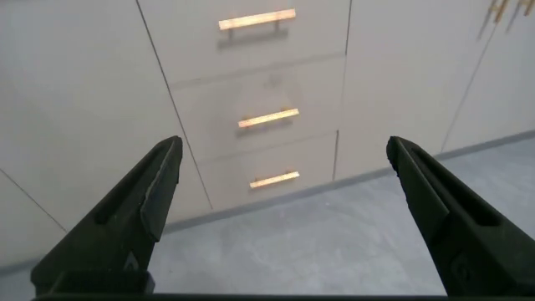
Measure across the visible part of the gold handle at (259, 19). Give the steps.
Physical size ≈ 15.7 cm
Endpoints: (219, 26), (295, 13)
Apparent size = √((295 − 219)² + (26 − 13)²) = 77 px
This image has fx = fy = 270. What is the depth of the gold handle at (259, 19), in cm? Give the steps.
Depth = focal length × physical size / apparent size = 270 × 15.7 / 77 = 55.1 cm
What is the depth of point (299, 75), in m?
0.67
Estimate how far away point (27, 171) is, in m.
0.64
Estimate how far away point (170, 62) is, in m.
0.56
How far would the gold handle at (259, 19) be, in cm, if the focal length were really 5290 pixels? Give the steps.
Depth = focal length × physical size / apparent size = 5290 × 15.7 / 77 = 1078.6 cm
